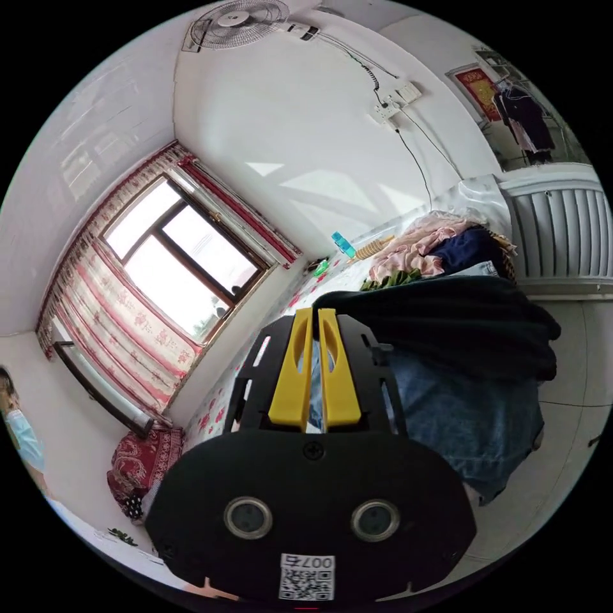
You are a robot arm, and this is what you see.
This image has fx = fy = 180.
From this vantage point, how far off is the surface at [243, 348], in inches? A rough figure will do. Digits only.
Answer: 96
